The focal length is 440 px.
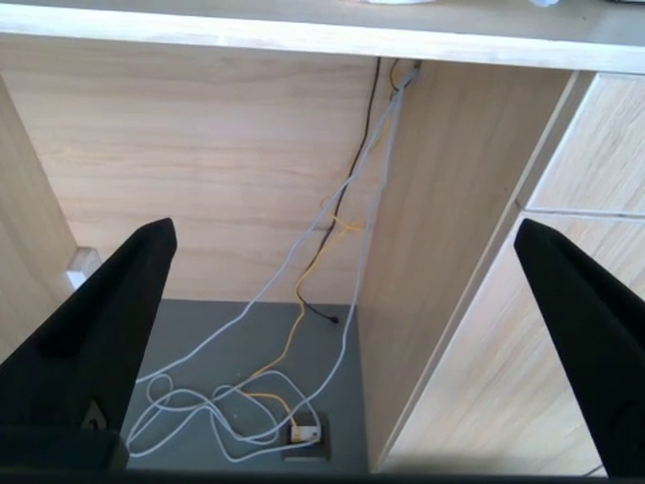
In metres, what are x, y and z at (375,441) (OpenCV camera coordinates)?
(0.119, 0.436, 0.979)

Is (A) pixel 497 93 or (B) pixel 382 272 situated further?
(B) pixel 382 272

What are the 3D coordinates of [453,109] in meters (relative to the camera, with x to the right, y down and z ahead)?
(0.172, -0.171, 0.594)

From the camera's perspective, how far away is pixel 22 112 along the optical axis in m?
0.890

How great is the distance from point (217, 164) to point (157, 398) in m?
0.604

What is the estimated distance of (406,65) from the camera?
803 millimetres

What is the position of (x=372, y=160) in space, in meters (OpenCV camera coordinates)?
(0.109, -0.168, 0.954)

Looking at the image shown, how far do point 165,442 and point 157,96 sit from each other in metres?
0.779

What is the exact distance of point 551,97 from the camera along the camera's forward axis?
0.362 metres

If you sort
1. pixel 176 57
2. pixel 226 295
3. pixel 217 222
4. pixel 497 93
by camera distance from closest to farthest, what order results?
1. pixel 497 93
2. pixel 176 57
3. pixel 217 222
4. pixel 226 295

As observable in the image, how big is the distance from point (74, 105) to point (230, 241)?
448mm

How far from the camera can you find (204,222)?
1.095 meters

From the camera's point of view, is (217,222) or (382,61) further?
(217,222)

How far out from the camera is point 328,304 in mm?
1315

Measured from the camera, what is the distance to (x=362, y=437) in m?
1.088

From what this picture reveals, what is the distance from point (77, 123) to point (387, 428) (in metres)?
0.858

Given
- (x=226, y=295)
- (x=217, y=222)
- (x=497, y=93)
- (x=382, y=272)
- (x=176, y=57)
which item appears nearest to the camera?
(x=497, y=93)

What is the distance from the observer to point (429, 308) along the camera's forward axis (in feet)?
2.118

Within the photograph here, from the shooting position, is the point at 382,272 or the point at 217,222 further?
the point at 217,222

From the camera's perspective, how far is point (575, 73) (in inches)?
13.07

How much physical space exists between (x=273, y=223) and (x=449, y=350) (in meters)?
0.618

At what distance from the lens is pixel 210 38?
0.282 metres

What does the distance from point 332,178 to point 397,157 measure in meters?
0.172
